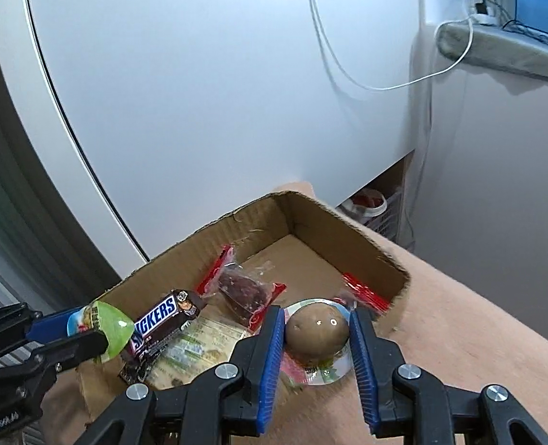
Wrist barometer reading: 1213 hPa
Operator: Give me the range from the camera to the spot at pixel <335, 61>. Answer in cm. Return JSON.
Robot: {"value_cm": 39.1}
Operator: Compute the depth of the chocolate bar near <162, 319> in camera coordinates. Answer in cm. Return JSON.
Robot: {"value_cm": 20.8}
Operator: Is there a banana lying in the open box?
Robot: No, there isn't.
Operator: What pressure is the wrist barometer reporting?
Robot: 1213 hPa
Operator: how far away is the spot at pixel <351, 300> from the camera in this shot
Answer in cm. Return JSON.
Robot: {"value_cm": 22.0}
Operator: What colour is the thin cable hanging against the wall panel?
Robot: White
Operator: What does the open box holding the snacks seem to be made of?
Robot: It seems to be made of brown cardboard.
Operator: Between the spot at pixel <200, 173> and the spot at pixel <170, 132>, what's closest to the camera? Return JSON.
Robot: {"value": "spot at pixel <170, 132>"}
